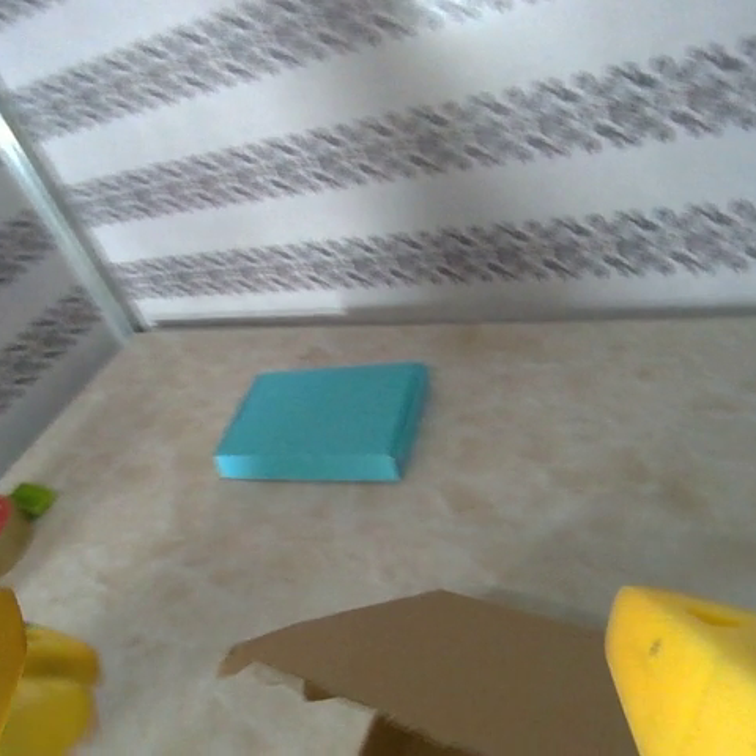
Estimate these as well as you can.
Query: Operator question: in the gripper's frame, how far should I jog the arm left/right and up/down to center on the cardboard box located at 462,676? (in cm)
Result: right by 6.1 centimeters, then down by 14.5 centimeters
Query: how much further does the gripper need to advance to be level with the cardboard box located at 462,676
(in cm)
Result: approx. 10.7 centimeters
